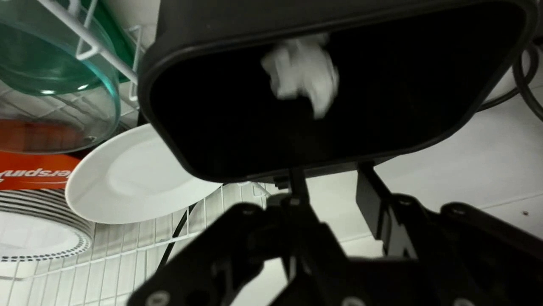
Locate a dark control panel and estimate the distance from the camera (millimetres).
not in the image

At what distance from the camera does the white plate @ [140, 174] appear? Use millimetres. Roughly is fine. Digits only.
415

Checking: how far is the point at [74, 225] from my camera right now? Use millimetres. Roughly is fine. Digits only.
432

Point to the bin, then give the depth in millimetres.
[228, 23], 124 mm

